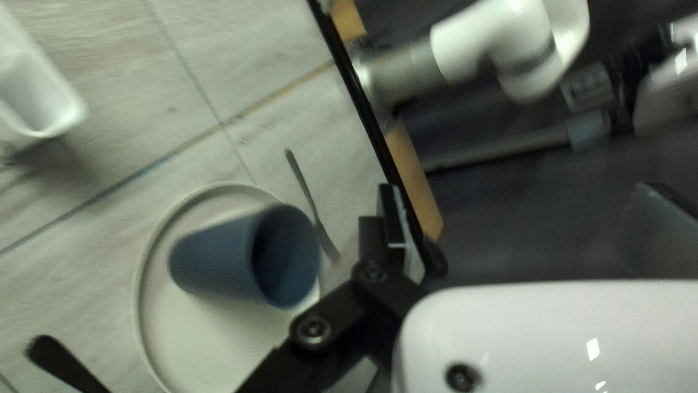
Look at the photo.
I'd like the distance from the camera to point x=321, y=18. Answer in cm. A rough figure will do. About 67 cm
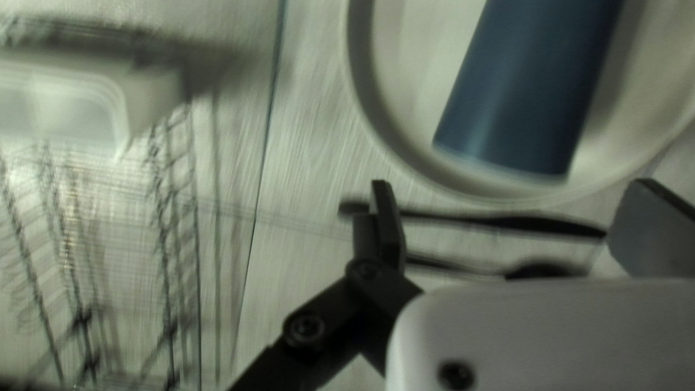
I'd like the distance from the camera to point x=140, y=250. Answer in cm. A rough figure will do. About 37 cm
